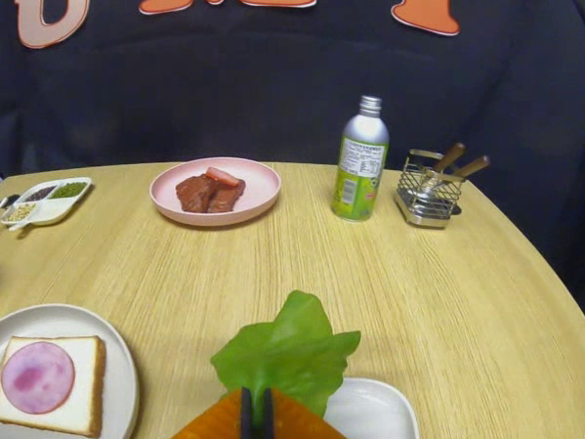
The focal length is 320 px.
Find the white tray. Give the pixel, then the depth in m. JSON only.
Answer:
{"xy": [382, 420], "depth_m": 0.194}

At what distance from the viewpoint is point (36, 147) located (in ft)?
2.424

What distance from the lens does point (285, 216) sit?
1.584 feet

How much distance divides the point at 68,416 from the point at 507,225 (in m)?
0.716

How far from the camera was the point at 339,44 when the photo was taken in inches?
22.47

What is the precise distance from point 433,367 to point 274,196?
33.8 cm

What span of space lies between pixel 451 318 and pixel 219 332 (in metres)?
0.251

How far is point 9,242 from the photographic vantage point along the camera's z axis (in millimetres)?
365

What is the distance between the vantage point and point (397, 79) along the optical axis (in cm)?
60.8

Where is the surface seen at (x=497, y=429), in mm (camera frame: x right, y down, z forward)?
(197, 202, 180)

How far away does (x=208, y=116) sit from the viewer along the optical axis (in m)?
0.682

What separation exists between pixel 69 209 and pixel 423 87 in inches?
29.58

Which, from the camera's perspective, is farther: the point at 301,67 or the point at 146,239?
the point at 301,67

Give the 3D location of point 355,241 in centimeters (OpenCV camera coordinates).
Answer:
(8.6, 3.4, 43.2)

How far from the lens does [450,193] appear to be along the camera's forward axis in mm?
447

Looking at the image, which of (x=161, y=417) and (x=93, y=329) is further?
(x=93, y=329)

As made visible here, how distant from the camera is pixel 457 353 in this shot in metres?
0.266

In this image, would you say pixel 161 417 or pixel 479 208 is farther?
pixel 479 208
